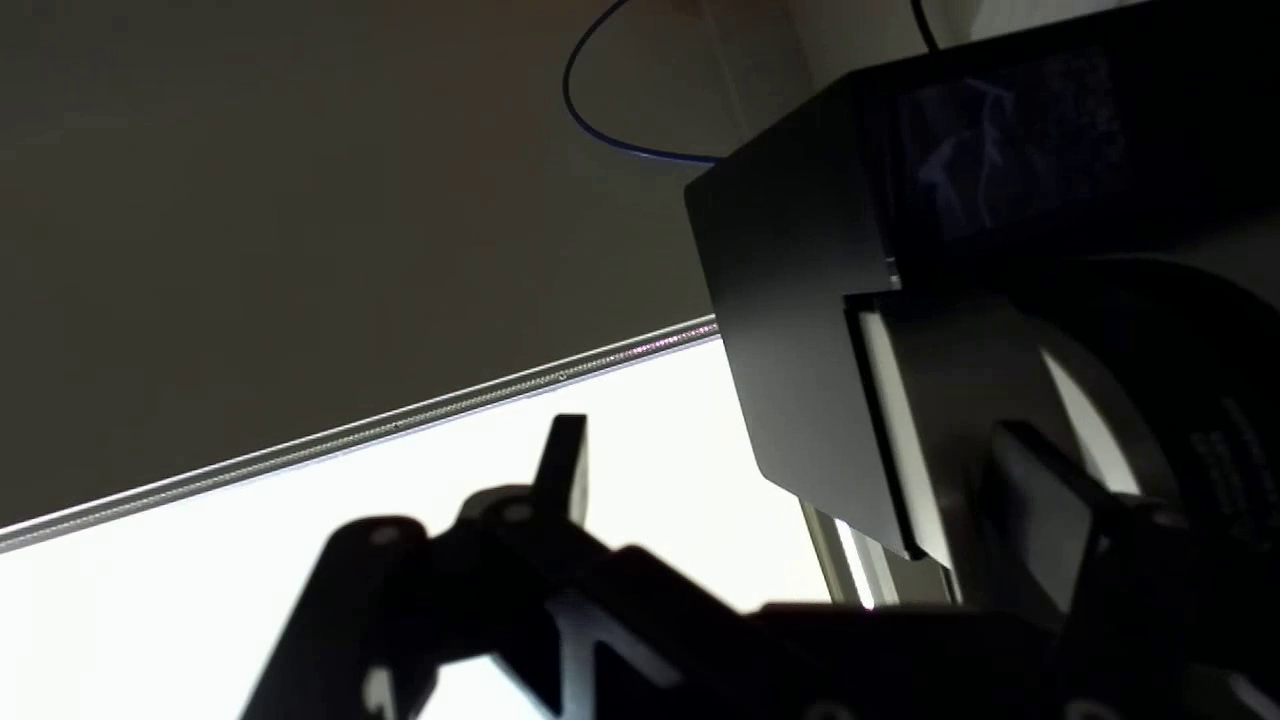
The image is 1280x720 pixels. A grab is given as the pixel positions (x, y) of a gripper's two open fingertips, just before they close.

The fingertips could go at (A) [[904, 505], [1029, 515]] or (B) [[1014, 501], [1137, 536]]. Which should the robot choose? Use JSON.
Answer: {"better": "A", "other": "misses"}

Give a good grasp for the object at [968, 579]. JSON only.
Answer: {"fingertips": [[900, 451], [1024, 508]]}

